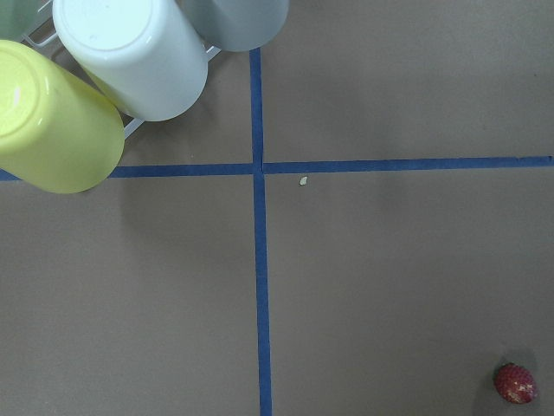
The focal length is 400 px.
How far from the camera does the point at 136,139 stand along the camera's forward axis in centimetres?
34.6

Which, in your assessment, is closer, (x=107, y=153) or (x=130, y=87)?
(x=130, y=87)

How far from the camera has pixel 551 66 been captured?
36.9 centimetres

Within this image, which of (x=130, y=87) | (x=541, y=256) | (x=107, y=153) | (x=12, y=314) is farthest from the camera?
(x=541, y=256)

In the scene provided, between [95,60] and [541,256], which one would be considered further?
[541,256]

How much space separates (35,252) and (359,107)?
30.2cm

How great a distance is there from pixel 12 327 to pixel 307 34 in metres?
0.353

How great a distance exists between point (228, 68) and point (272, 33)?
0.293 feet

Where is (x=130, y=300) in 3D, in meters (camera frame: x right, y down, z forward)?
(-0.122, 0.074, 0.333)

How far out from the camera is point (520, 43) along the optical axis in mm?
370

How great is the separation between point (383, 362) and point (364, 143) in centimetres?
18.8

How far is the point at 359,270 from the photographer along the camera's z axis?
345 mm

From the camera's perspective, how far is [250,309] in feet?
1.107

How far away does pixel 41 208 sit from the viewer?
337 mm

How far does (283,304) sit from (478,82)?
265mm

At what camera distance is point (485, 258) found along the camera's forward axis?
1.149 ft

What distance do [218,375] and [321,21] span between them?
0.321 meters

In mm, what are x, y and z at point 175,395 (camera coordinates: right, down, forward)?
(-83, 151, 328)

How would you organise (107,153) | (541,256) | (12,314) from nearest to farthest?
1. (107,153)
2. (12,314)
3. (541,256)

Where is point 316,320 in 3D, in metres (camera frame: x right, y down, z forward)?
(0.033, 0.092, 0.339)

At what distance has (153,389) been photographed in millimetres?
328

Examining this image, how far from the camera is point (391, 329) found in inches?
13.43

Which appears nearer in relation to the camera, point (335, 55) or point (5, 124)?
point (5, 124)
